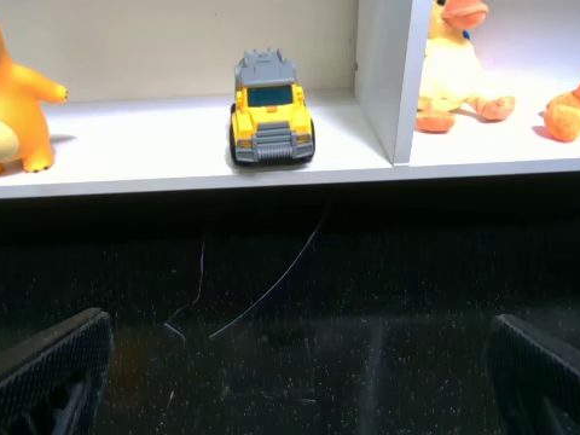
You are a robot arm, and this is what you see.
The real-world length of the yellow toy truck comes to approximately 8.3 centimetres.
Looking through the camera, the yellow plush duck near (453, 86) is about 34.5 centimetres away.
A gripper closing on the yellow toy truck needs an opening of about 5.4 centimetres.
